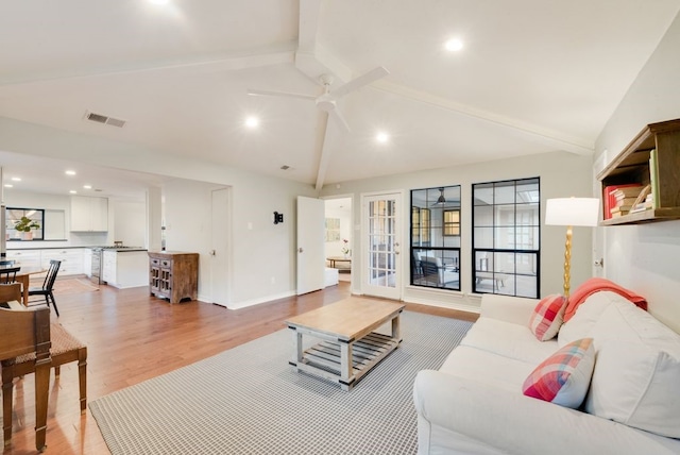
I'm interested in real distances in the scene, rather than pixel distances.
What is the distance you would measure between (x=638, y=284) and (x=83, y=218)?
10.9m

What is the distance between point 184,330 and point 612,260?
4714mm

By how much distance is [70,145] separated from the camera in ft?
10.1

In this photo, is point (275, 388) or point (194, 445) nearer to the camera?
point (194, 445)

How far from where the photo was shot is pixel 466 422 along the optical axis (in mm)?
1146

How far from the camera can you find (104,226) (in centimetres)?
829

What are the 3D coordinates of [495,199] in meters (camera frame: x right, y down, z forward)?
(2.46, -0.45, 4.53)

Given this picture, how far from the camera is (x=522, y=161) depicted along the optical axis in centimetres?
406

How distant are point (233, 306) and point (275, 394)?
8.88 feet

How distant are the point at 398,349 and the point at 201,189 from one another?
170 inches

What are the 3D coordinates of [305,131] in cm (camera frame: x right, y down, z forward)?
(-49, -135, 402)

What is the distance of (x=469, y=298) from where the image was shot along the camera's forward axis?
443cm

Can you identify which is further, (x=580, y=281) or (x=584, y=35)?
(x=580, y=281)

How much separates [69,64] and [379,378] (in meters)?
3.56

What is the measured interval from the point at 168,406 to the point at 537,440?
2246 mm

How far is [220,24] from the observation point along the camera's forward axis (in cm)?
207

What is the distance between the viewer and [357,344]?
3.01 meters

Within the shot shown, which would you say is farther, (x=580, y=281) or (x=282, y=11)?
(x=580, y=281)

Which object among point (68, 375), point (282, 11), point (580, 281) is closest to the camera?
point (282, 11)

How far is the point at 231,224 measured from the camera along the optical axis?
15.5 feet

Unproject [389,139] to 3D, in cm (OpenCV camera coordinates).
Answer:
(71, -126, 410)

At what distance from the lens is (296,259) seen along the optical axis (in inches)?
227

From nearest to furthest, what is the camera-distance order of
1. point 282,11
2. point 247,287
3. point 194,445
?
point 194,445 < point 282,11 < point 247,287
